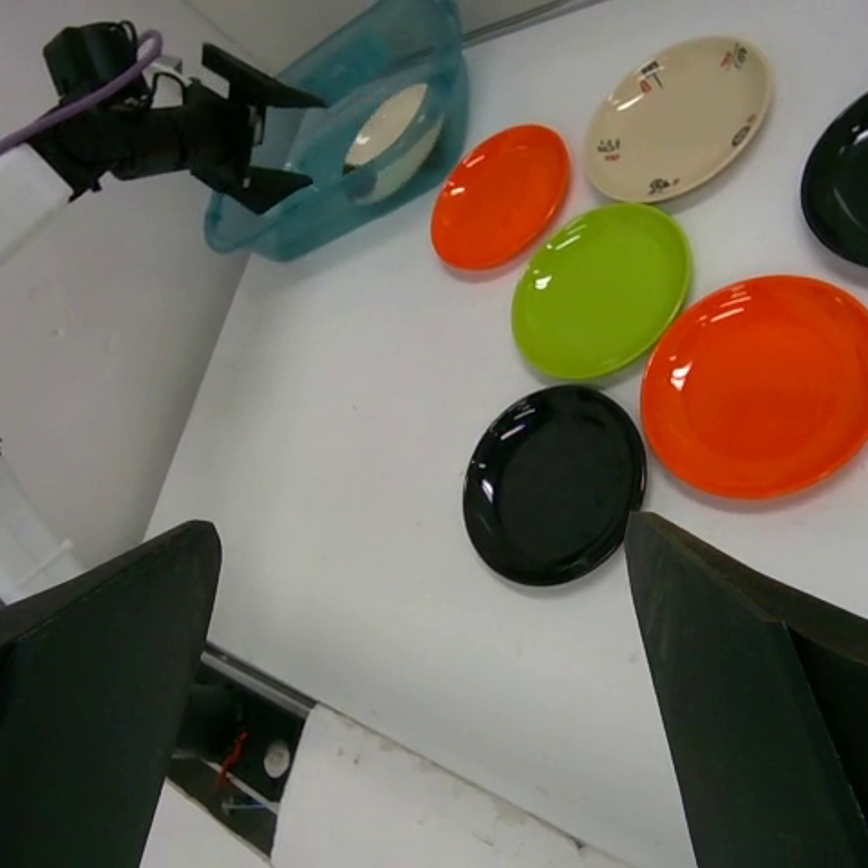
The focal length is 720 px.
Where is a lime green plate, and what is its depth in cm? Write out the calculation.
Position in the image: (601, 290)
Opposite edges: (531, 363), (673, 221)
Apparent span = sqrt((673 - 531)^2 + (363 - 221)^2) = 201 px
True span: about 14.9 cm
Distance = focal length * true span / apparent span = 720 * 14.9 / 201 = 53.4 cm
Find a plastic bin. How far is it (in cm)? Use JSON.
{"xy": [404, 44], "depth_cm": 81.1}
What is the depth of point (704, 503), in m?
0.46
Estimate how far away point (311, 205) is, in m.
0.76
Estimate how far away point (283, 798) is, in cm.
59.1
